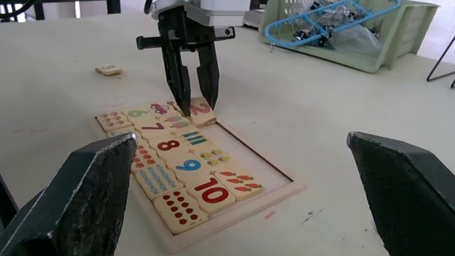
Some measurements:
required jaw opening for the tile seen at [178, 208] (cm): 2.8
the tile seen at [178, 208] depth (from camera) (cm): 22.2
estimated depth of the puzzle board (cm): 23.1
